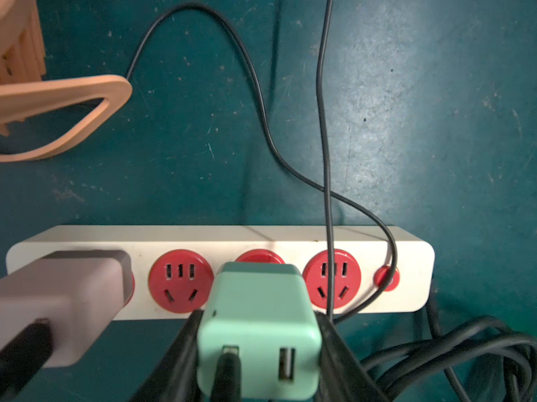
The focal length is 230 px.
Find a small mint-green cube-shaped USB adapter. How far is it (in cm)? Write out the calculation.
Position in the image: (259, 319)
Edges: (199, 327), (320, 333)
Size in pixels = √((320 − 199)² + (333 − 327)²) = 121 px
Actual size ≈ 4.0 cm
Distance from the camera = focal length × actual size ÷ size in pixels = 230 × 4.0 ÷ 121 = 7.6 cm
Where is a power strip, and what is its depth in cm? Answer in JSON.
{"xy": [219, 243], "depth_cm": 12.9}
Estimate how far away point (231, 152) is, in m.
0.15
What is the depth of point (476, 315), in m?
0.19
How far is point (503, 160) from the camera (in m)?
0.17
